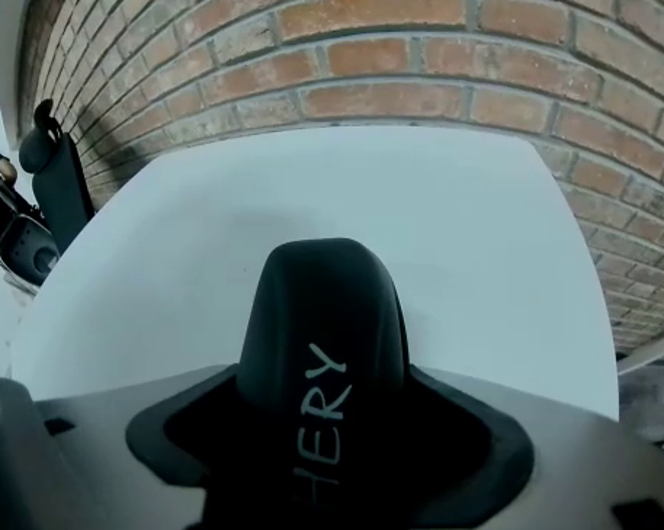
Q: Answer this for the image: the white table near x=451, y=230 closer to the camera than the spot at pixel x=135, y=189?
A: yes
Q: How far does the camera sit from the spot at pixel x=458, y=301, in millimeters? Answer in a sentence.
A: From where the picture was taken, the spot at pixel x=458, y=301 is about 134 mm away.
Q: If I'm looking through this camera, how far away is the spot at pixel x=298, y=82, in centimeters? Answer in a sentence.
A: The range from the camera to the spot at pixel x=298, y=82 is 27 cm.
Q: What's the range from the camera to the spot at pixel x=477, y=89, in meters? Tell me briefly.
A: The depth of the spot at pixel x=477, y=89 is 0.20 m.
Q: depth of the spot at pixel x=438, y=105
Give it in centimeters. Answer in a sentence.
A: The spot at pixel x=438, y=105 appears at a camera distance of 24 cm.
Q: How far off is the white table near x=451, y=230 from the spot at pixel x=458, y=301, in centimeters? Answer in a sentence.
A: The white table near x=451, y=230 lies at a distance from the spot at pixel x=458, y=301 of about 6 cm.
